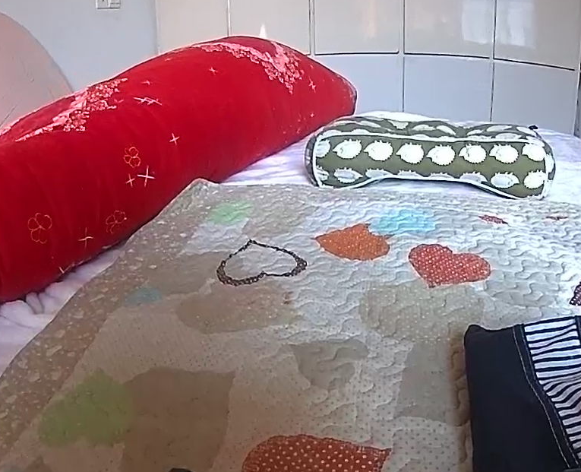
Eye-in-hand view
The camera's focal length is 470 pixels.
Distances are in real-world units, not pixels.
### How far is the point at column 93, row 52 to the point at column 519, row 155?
189.2 centimetres

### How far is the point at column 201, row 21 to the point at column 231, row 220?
193.2 centimetres

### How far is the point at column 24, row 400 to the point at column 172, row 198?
43.7 centimetres

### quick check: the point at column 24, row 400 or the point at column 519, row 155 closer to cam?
The point at column 24, row 400

